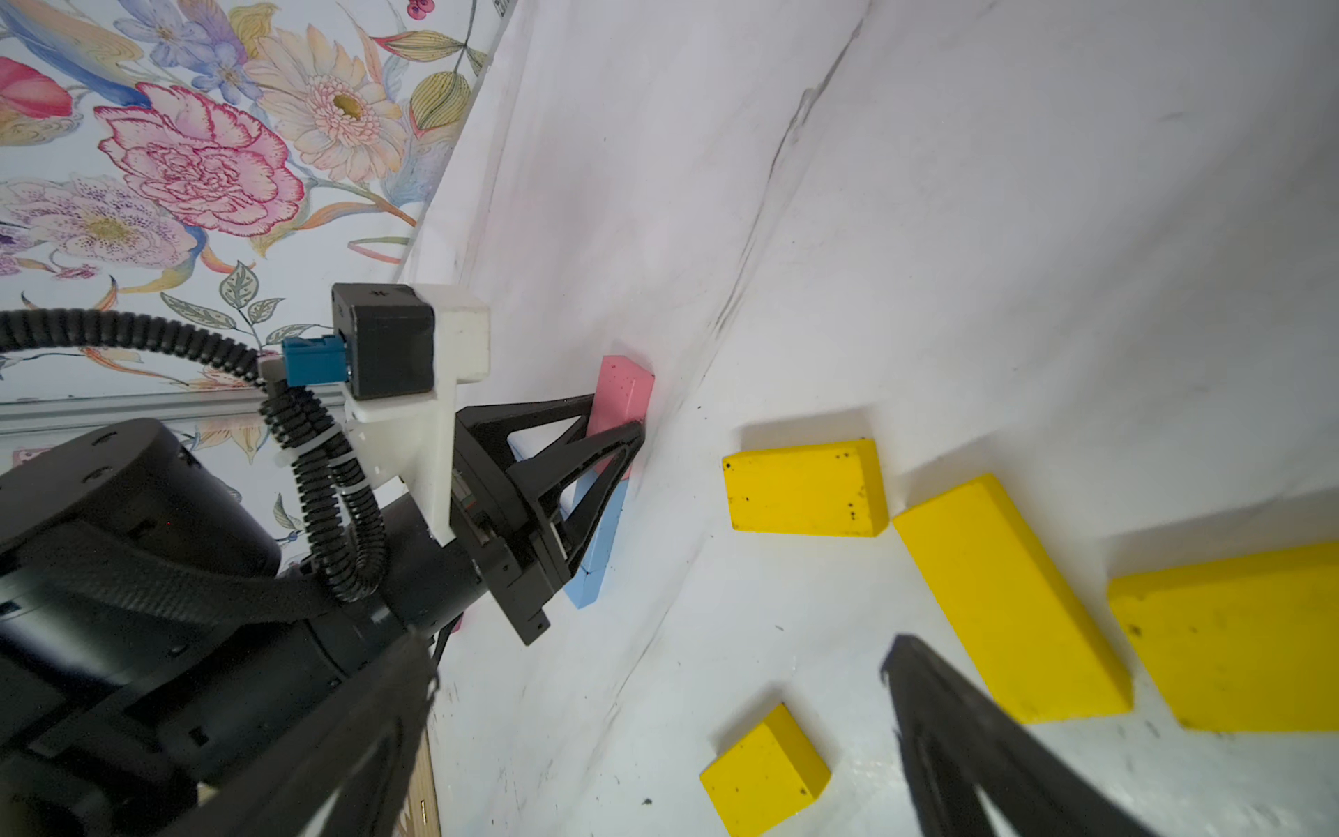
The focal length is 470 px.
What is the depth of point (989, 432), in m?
0.15
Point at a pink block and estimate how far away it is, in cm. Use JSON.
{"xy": [625, 381], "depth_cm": 24.7}
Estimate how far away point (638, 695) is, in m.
0.28
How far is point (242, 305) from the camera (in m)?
0.57
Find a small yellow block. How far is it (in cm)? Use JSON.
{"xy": [811, 489], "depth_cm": 17.6}
